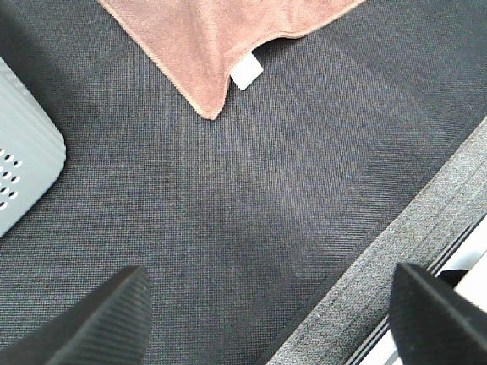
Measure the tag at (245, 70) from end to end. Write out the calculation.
True size ~ 2.9 cm
Endpoints: (234, 82), (257, 60)
Apparent size = sqrt((257 - 234)**2 + (82 - 60)**2) = 32 px
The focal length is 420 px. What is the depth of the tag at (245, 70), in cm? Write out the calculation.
Distance = focal length * true size / apparent size = 420 * 2.9 / 32 = 38.1 cm
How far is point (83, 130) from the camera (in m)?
0.37
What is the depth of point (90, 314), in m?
0.09
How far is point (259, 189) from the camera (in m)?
0.35
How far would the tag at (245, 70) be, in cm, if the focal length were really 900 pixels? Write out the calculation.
Distance = focal length * true size / apparent size = 900 * 2.9 / 32 = 81.6 cm
